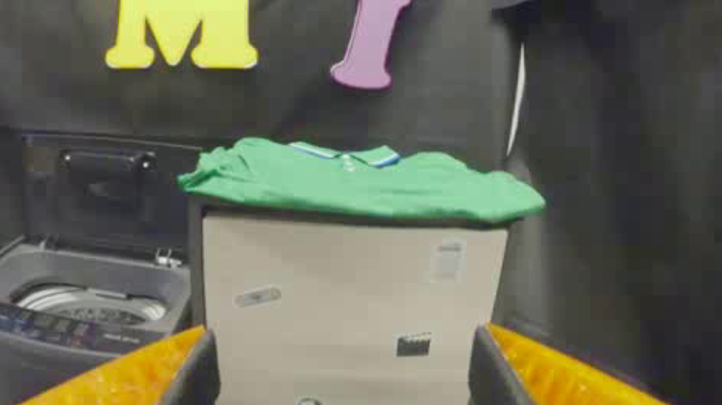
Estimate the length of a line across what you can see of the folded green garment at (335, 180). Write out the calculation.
True size ~ 41.8 cm
Edges: (194, 170), (541, 196)
Apparent size = sqrt((541 - 194)**2 + (196 - 170)**2) = 348 px
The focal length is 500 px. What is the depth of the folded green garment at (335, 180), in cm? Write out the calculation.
Distance = focal length * true size / apparent size = 500 * 41.8 / 348 = 60.1 cm
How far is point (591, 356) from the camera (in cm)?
81.4
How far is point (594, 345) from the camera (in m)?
0.81
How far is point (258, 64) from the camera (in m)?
1.12
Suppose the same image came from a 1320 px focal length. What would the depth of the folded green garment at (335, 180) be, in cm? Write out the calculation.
Distance = focal length * true size / apparent size = 1320 * 41.8 / 348 = 158.6 cm
